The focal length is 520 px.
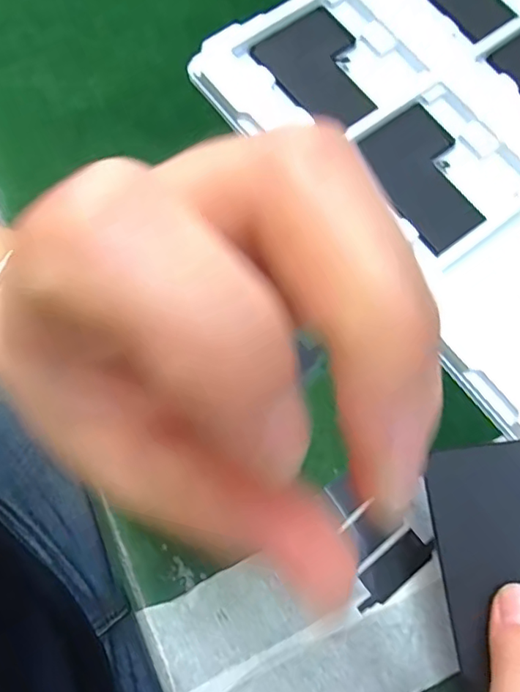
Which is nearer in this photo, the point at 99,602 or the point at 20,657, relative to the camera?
the point at 20,657

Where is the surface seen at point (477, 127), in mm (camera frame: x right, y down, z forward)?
(142, -143, 338)

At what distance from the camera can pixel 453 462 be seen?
22.0 cm

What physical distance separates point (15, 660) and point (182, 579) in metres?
0.104

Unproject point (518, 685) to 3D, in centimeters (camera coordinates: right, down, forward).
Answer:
(9.0, 11.8, 17.9)

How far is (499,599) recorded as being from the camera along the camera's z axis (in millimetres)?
197

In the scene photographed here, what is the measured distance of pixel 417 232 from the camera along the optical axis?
0.314m

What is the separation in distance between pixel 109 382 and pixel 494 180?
1.032 feet

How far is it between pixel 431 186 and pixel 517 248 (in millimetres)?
65

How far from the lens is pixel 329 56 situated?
0.353m

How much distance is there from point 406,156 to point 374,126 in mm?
28

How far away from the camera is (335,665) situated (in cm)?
25.9

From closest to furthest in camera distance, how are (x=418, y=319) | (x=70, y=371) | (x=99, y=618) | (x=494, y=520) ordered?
(x=418, y=319) → (x=70, y=371) → (x=494, y=520) → (x=99, y=618)

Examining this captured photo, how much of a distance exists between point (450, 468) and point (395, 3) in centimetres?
32.2

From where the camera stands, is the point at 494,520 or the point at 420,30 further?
the point at 420,30

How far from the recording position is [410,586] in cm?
27.0

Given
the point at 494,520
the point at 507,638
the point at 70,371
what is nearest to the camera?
the point at 70,371

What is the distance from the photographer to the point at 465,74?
0.345 metres

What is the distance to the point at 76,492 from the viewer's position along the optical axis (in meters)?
0.486

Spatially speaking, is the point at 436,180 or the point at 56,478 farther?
the point at 56,478

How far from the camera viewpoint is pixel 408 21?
35.3 cm

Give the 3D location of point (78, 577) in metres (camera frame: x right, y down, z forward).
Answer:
(-0.159, 0.203, 0.452)

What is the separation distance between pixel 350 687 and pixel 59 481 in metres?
0.331
